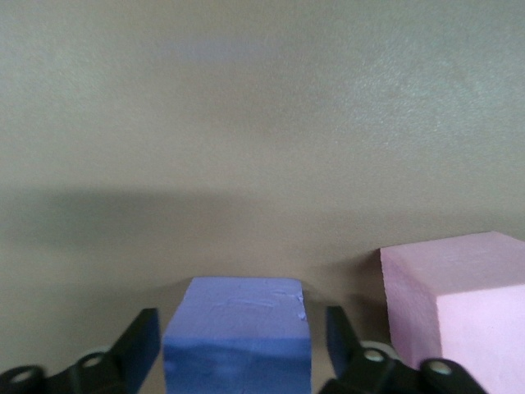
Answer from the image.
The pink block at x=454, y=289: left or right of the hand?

right

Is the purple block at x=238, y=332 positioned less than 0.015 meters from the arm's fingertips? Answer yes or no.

no

